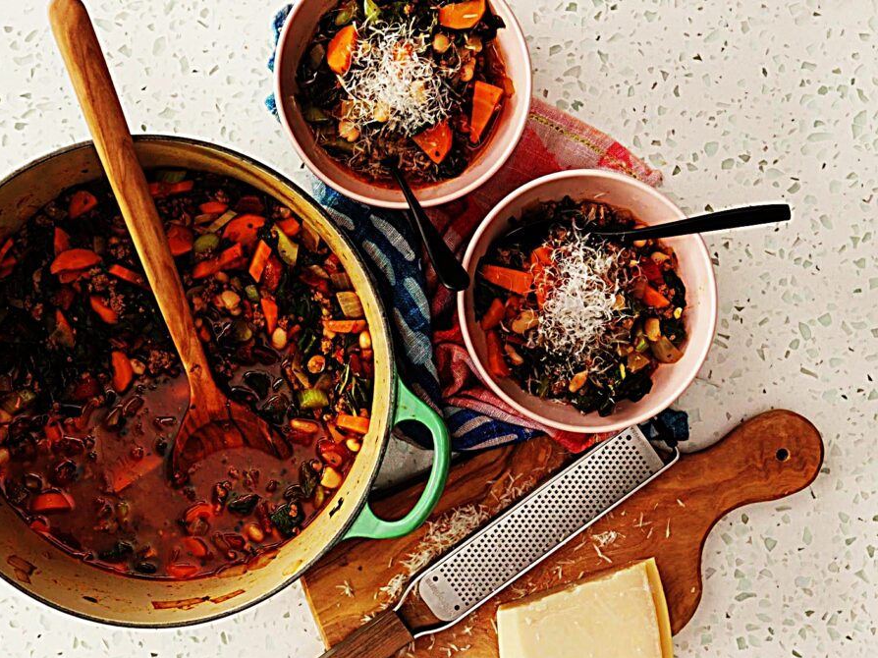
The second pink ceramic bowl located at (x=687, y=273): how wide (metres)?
I'd put it at 0.158 m.
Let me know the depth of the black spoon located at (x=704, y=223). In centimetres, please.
Roughly 78.3 cm from the viewpoint.
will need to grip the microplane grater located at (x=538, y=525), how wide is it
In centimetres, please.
It measures about 3.8 cm.
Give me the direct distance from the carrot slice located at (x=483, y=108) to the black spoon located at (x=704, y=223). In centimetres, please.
roughly 14.9 cm
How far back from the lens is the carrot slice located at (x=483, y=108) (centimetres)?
Somewhere near 80.9 cm.
